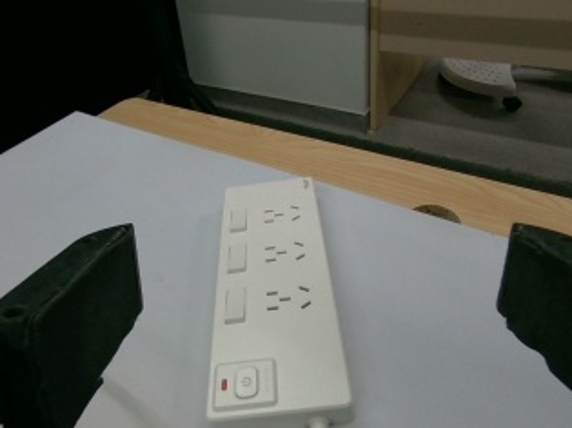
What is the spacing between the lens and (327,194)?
1.289 feet

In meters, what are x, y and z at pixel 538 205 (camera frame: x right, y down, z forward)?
(0.238, -0.008, 0.371)

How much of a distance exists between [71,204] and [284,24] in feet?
4.33

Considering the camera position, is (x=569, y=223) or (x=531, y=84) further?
(x=531, y=84)

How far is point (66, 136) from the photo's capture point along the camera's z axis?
0.56m

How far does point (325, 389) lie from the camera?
0.747 feet

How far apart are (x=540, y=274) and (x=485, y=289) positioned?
0.23m

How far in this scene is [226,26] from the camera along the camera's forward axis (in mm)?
1671

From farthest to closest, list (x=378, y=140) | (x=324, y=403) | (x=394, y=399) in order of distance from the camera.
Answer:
1. (x=378, y=140)
2. (x=394, y=399)
3. (x=324, y=403)

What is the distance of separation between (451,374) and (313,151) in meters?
0.31

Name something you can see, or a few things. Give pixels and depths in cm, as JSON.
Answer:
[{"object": "strip", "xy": [278, 301], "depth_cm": 27.5}]

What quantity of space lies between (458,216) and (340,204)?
113 mm

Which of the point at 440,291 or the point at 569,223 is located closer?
the point at 440,291

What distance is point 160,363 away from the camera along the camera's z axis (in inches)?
11.00

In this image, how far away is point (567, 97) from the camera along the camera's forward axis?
1624 millimetres

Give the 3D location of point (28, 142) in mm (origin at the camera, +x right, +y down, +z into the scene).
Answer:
(-372, -103, 561)

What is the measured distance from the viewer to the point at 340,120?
64.60 inches

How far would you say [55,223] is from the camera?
414 mm
